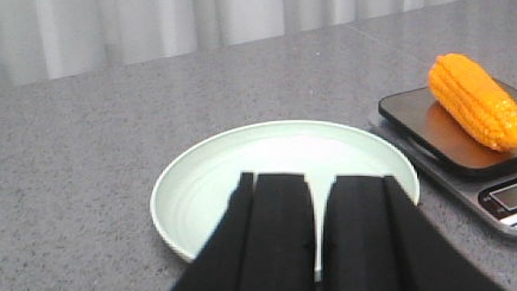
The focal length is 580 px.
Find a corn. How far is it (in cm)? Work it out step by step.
Position in the image: (461, 86)
Edge pixels: (459, 122), (497, 83)
Span in pixels = √((497 - 459)² + (122 - 83)²) = 54 px
Real span ≈ 4.4 cm
Distance = focal length · real span / span in pixels = 580 · 4.4 / 54 = 47.3 cm
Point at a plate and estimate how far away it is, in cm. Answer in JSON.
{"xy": [193, 190], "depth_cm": 46.5}
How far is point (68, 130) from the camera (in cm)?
59.2
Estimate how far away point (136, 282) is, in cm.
38.6
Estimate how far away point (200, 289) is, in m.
0.078
